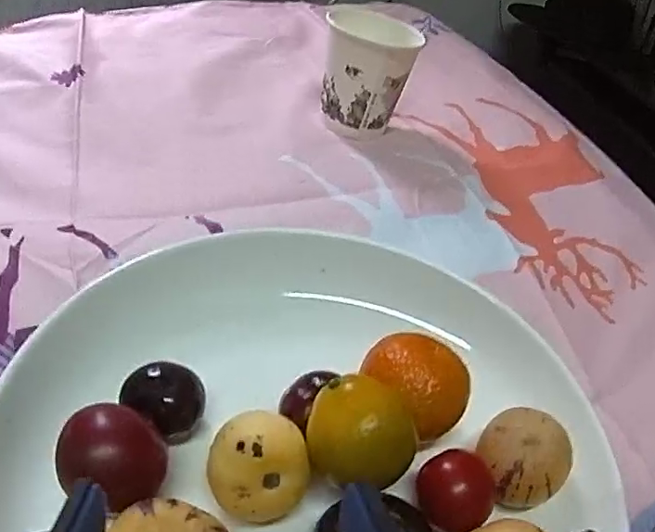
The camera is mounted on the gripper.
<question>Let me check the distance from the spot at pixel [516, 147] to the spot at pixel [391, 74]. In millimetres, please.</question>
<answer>122mm</answer>
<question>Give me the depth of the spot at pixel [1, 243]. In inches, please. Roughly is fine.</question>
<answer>11in</answer>
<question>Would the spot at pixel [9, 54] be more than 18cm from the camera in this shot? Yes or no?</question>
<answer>Yes</answer>
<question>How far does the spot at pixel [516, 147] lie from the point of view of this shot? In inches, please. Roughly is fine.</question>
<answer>17in</answer>
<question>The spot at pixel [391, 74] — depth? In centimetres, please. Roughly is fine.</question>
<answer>39cm</answer>
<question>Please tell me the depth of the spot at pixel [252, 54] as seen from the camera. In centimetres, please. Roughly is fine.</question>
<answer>50cm</answer>
